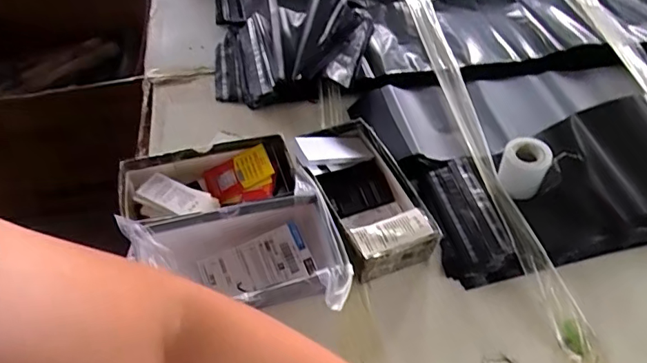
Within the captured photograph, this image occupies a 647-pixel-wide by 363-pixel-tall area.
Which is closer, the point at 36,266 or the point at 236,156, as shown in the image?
the point at 36,266

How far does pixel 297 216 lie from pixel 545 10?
23.27 inches

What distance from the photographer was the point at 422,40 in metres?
0.801

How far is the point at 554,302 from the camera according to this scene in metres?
0.559

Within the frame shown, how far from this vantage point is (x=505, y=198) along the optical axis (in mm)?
636

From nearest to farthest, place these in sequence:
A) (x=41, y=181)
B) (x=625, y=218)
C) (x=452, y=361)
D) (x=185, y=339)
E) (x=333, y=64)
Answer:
(x=185, y=339) < (x=452, y=361) < (x=625, y=218) < (x=333, y=64) < (x=41, y=181)

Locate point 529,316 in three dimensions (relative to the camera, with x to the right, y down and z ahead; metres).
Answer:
(0.232, 0.152, 0.559)

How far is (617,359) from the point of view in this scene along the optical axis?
0.533 metres

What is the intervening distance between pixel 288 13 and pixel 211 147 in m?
0.304

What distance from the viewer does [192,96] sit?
78.8 cm

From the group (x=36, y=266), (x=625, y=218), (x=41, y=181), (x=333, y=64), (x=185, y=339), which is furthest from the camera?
(x=41, y=181)

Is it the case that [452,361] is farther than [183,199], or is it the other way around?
[183,199]

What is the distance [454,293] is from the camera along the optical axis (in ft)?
1.907

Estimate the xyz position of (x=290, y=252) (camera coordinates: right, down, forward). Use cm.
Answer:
(-4.0, 8.6, 59.5)

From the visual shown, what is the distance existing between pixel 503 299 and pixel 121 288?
0.434 metres

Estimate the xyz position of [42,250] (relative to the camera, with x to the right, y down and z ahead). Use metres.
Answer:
(-0.163, 0.040, 0.279)

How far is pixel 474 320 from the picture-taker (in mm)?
561

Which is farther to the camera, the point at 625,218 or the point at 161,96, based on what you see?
the point at 161,96

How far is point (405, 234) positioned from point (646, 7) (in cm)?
66.2

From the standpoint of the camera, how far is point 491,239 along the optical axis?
1.984ft

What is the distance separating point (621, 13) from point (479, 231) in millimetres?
533

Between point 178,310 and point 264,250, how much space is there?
27.9 centimetres

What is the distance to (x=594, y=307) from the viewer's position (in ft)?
1.838
